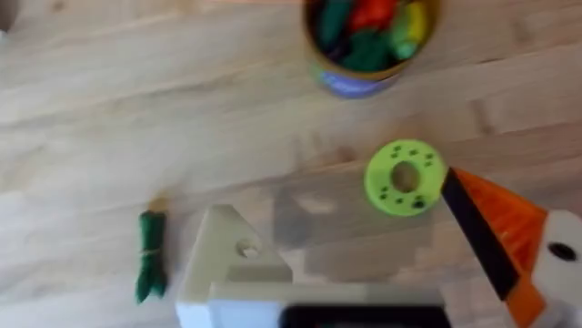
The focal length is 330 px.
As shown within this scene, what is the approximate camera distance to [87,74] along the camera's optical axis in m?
0.45

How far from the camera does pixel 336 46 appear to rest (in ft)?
1.20

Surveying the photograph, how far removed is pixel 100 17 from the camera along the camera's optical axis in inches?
18.08

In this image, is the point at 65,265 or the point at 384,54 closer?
the point at 384,54

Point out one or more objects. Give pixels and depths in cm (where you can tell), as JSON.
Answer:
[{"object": "bare white holder", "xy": [232, 260]}, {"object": "bucket", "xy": [368, 41], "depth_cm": 35.3}]

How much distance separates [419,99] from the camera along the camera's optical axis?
411 millimetres

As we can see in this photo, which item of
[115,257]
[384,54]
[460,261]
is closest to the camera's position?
[384,54]

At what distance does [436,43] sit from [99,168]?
463 millimetres

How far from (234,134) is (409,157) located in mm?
218

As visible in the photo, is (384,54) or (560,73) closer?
(384,54)

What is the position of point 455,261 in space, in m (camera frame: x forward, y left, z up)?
(0.390, -0.197, -0.111)

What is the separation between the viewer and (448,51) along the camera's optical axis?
412 millimetres

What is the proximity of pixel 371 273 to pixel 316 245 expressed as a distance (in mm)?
72

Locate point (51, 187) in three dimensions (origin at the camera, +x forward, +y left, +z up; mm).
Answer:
(441, 316, -26)

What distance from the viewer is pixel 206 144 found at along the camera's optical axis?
1.408 feet

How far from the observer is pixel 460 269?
38.9 cm

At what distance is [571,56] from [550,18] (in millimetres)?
53

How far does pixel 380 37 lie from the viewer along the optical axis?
355 mm
